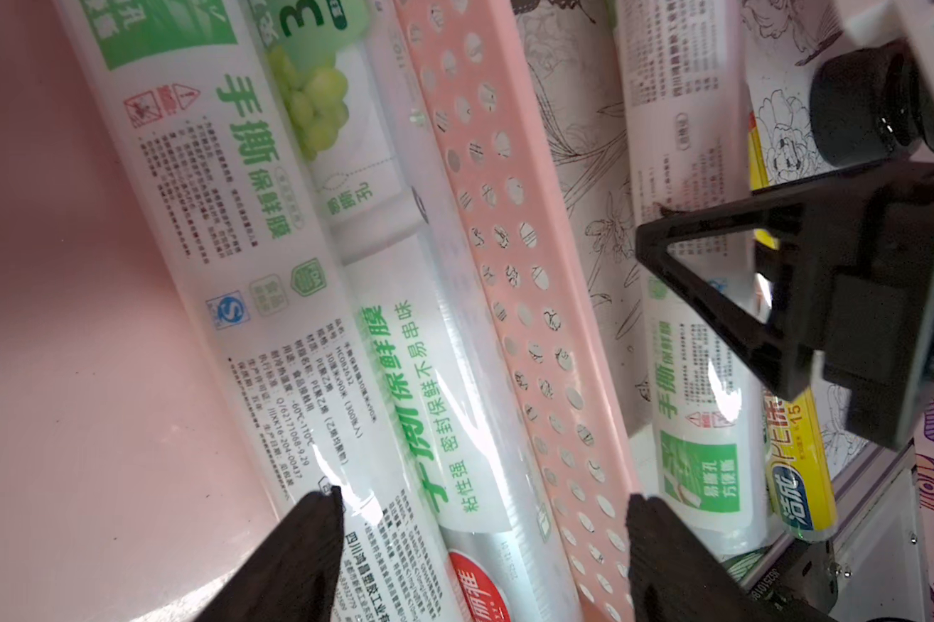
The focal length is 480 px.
> How far is it, along the gripper's heading, from the fingertips to the white roll at 677,127?
13.9 cm
> can u tell if the white roll at 677,127 is left or right of gripper
right
